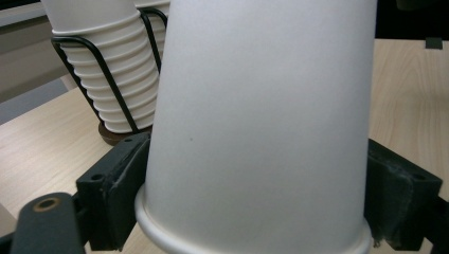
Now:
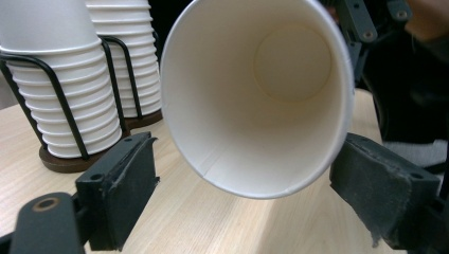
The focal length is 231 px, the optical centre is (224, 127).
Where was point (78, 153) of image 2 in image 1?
[130, 129]
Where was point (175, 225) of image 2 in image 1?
hidden
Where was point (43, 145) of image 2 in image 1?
[101, 122]
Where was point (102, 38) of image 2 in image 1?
[141, 10]
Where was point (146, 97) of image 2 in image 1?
hidden
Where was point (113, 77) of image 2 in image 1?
[155, 51]
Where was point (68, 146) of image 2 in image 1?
[121, 122]
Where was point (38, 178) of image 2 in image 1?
[99, 151]
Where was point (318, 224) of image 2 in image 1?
hidden
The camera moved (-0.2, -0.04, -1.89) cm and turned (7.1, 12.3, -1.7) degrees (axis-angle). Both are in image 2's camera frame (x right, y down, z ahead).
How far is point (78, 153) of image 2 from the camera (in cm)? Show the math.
Same point in image 1: (130, 129)
Lens distortion: small
Without the rotation = (130, 129) rotated by (-7.1, -12.3, 1.7) degrees = (64, 156)
Parallax in x = 64 - 78 = -14 px
Pixels from centre = 64 - 224 = -160 px
Depth = (focal length * move right - pixels from centre * move ahead) / parallax = (231 * (-0.2) - (-160) * (-1.89)) / (-14) = (-46.2 - 302.4) / (-14) = -348.6 / (-14) = 24.9 cm
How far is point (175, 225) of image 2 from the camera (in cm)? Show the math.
Same point in image 1: hidden, so can't triangulate
Depth by eye: about 20.4 cm
